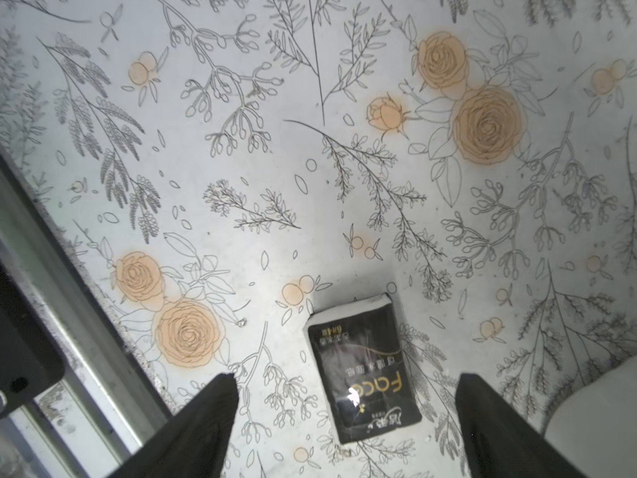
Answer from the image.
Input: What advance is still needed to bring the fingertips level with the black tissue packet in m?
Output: Approx. 0.032 m.
